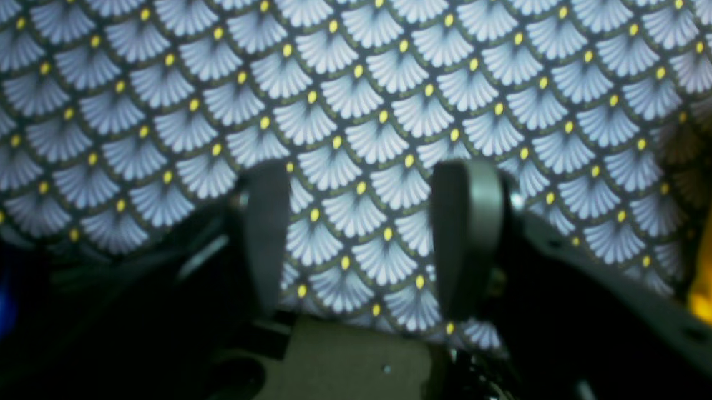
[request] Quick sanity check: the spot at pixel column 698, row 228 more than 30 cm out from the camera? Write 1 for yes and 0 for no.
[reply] 0
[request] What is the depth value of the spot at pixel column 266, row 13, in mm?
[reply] 209 mm
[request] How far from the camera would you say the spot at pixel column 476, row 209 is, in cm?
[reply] 8 cm
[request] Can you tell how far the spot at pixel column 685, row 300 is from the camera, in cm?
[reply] 20 cm
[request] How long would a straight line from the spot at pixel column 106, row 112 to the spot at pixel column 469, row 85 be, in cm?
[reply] 19 cm
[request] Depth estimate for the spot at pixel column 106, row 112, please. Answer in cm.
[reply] 20 cm
